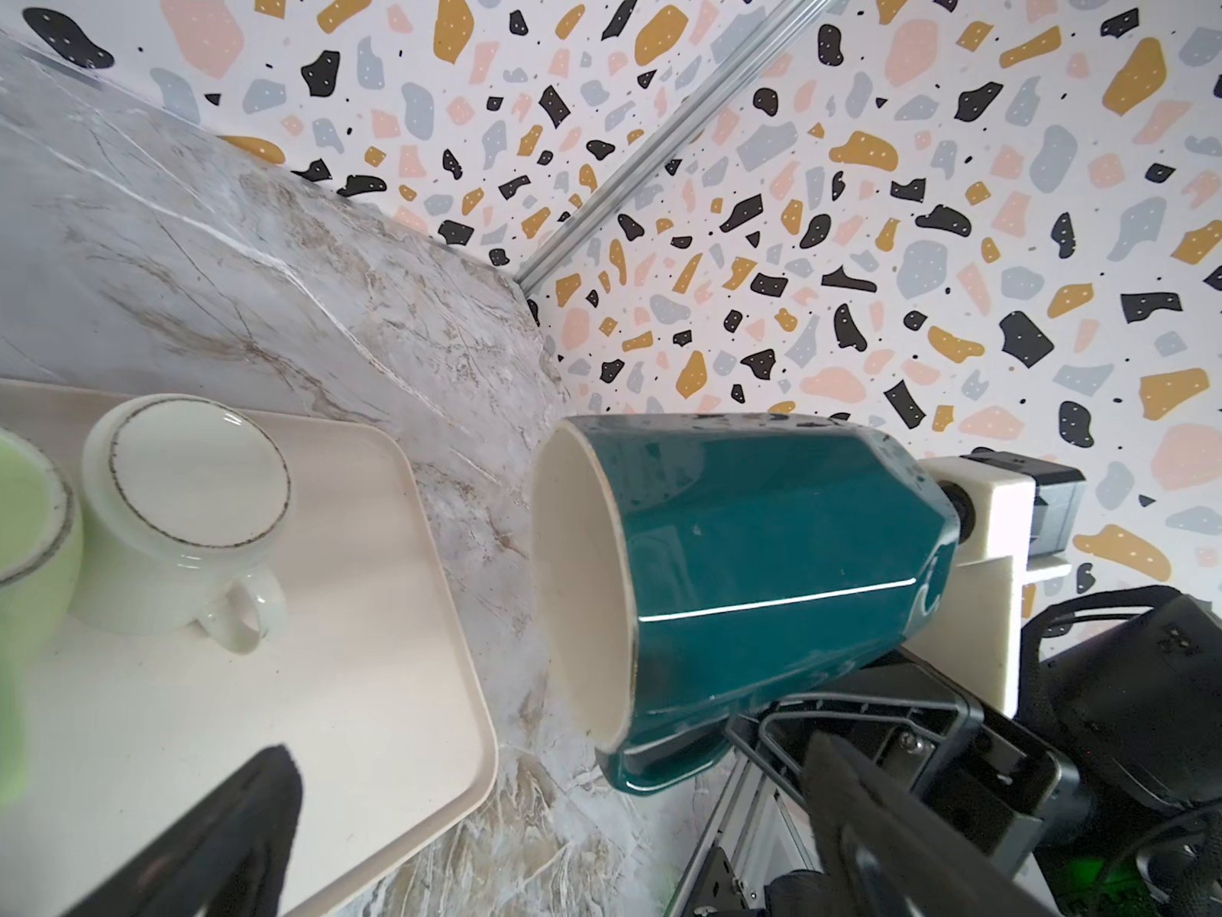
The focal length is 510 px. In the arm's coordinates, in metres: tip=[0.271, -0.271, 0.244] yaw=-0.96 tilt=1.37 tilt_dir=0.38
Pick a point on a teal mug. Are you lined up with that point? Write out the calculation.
Teal mug: at (744, 545)
Where the gripper would land if lowered straight down: (131, 913)
Error right in the picture ≈ 0.017 m
Error up in the picture ≈ 0.037 m
Picture right, in the arm's axes = (cos(yaw), sin(yaw)) = (cos(-0.96), sin(-0.96)) = (0.574, -0.819)
Picture up, in the arm's axes = (-sin(yaw), cos(yaw)) = (0.819, 0.574)
Move = error right × picture right + error up × picture up = 0.017 × (0.574, -0.819) + 0.037 × (0.819, 0.574) = (0.040, 0.007) m
New position = tip + move = (0.271, -0.271) + (0.040, 0.007) = (0.311, -0.264) m
Distance to move = √(0.040² + 0.007²) = 0.041 m
Lined up (within 0.02 m)? 0.041 ≥ 0.02, so no
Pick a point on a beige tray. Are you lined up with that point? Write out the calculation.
Beige tray: at (148, 711)
Where the gripper would land if lowered straight down: (131, 913)
Error right in the picture ≈ -0.028 m, after correcting for the viewing angle (in raw pixels, the point is right of the landing spot)
Error up in the picture ≈ 0.066 m
Picture right, in the arm's axes = (cos(yaw), sin(yaw)) = (cos(-0.96), sin(-0.96)) = (0.574, -0.819)
Picture up, in the arm's axes = (-sin(yaw), cos(yaw)) = (0.819, 0.574)
Move = error right × picture right + error up × picture up = -0.028 × (0.574, -0.819) + 0.066 × (0.819, 0.574) = (0.038, 0.061) m
New position = tip + move = (0.271, -0.271) + (0.038, 0.061) = (0.309, -0.210) m
Distance to move = √(0.038² + 0.061²) = 0.072 m
Lined up (within 0.02 m)? 0.072 ≥ 0.02, so no
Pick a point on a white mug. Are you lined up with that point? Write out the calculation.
White mug: at (184, 472)
Where the gripper would land if lowered straight down: (131, 913)
Error right in the picture ≈ -0.071 m, after correcting for the viewing angle (in raw pixels, the point is right of the landing spot)
Error up in the picture ≈ 0.124 m
Picture right, in the arm's axes = (cos(yaw), sin(yaw)) = (cos(-0.96), sin(-0.96)) = (0.574, -0.819)
Picture up, in the arm's axes = (-sin(yaw), cos(yaw)) = (0.819, 0.574)
Move = error right × picture right + error up × picture up = -0.071 × (0.574, -0.819) + 0.124 × (0.819, 0.574) = (0.061, 0.129) m
New position = tip + move = (0.271, -0.271) + (0.061, 0.129) = (0.332, -0.142) m
Distance to move = √(0.061² + 0.129²) = 0.143 m
Lined up (within 0.02 m)? 0.143 ≥ 0.02, so no
